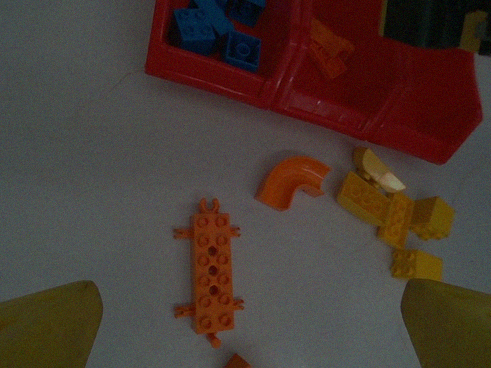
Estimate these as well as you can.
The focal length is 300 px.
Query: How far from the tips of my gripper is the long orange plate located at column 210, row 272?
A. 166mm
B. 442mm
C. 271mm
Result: A.
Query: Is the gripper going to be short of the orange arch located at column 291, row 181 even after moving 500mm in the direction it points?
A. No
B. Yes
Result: A.
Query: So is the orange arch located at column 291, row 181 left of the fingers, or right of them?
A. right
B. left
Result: A.
